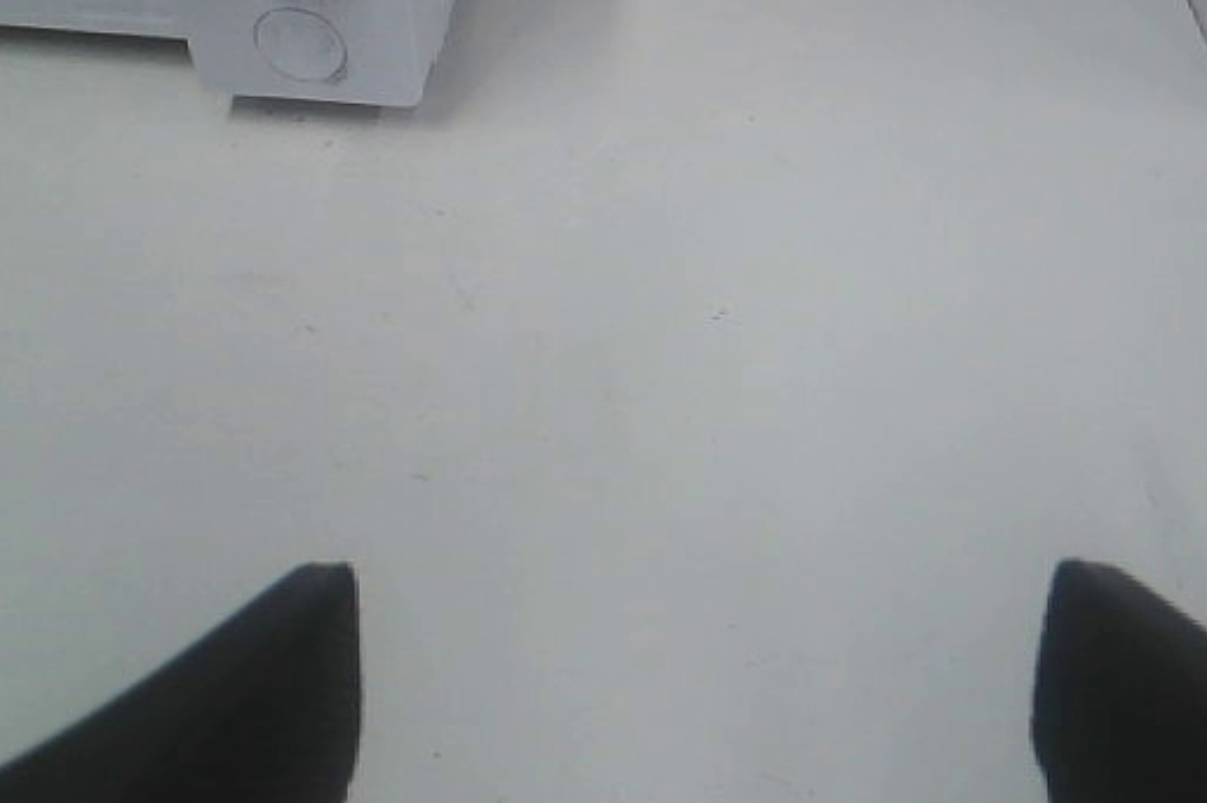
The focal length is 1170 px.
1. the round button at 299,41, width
I'd estimate 3.6 cm.
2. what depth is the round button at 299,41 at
It's about 48.4 cm away.
